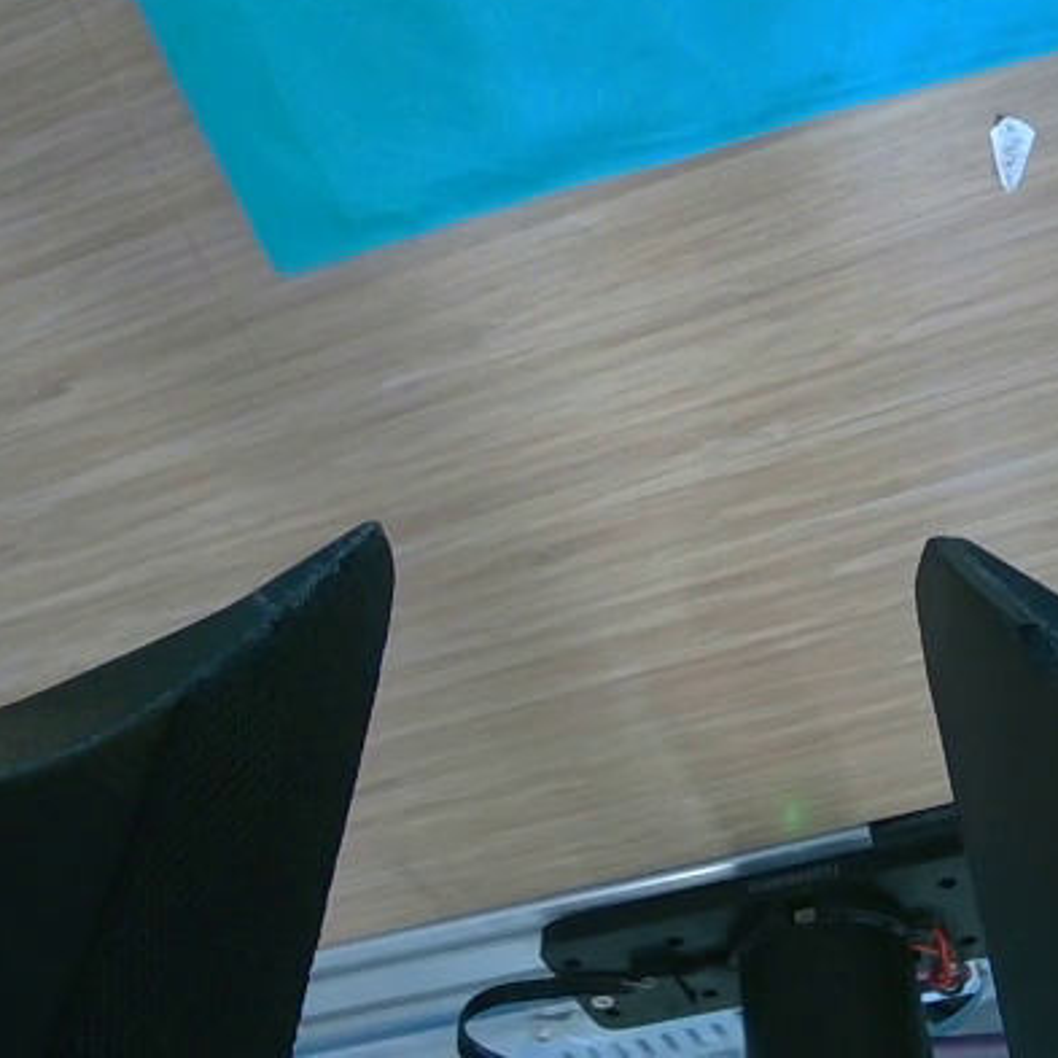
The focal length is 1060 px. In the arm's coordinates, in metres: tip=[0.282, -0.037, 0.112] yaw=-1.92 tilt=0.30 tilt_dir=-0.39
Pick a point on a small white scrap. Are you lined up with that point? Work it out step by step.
Small white scrap: at (1010, 135)
Spot straight below the gripper: (659, 250)
Gap right in the image ≈ 0.074 m
Gap up in the image ≈ 0.026 m
Image right, in the arm's axes = (cos(yaw), sin(yaw)) = (cos(-1.92), sin(-1.92)) = (-0.342, -0.940)
Image up, in the arm's axes = (-sin(yaw), cos(yaw)) = (0.940, -0.342)
Move = gap right · image right + gap up · image up = 0.074 · (-0.342, -0.940) + 0.026 · (0.940, -0.342) = (-0.001, -0.078) m
Goal = tip + move = (0.282, -0.037) + (-0.001, -0.078) = (0.281, -0.115) m
Length of the move = √((-0.001)² + (-0.078)²) = 0.078 m
Lined up (within 0.02 m)? 0.078 ≥ 0.02, so no
